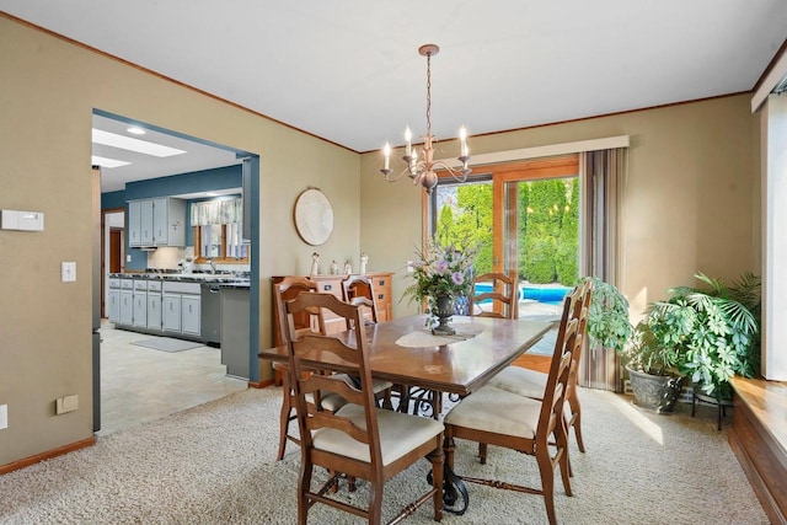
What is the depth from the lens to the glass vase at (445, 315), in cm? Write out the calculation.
Edge pixels: (439, 295), (444, 335)
Real size across the line of sight: about 24.3 cm
Size in pixels = sqrt((444 - 439)^2 + (335 - 295)^2) = 40 px
Focal length: about 440 px
Distance from the camera = focal length * real size / size in pixels = 440 * 24.3 / 40 = 267.3 cm
